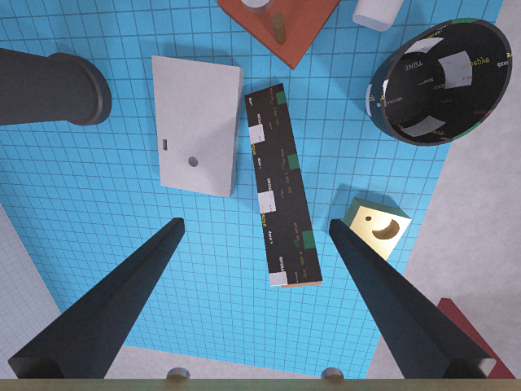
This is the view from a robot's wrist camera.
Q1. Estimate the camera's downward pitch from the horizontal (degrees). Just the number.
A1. 65

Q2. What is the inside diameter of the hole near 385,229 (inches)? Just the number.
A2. 1.4

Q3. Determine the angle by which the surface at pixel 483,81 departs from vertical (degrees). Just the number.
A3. 2

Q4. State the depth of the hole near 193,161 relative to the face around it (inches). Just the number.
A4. 0.4

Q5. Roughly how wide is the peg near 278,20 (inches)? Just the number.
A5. 0.4

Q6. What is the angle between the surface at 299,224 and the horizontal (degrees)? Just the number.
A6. 37

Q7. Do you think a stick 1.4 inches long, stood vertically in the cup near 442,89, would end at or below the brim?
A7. yes

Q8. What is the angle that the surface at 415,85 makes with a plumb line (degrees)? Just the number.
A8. 90

